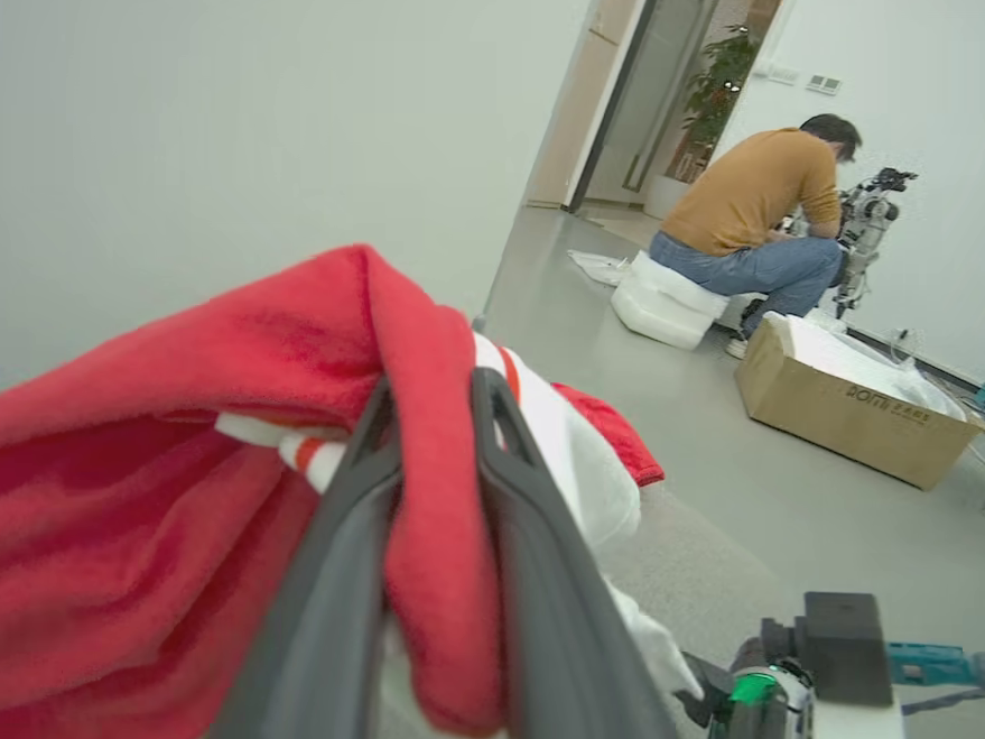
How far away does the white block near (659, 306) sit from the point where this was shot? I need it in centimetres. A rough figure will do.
Somewhere near 214 centimetres.
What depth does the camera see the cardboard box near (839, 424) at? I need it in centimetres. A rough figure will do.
166 centimetres.
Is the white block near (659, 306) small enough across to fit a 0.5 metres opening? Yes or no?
yes
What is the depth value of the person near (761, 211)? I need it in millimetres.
The camera is 1936 millimetres from the person near (761, 211).
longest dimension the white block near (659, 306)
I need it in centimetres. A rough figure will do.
I'd say 39 centimetres.
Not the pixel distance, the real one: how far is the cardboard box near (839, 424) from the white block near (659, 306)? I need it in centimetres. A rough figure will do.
About 73 centimetres apart.
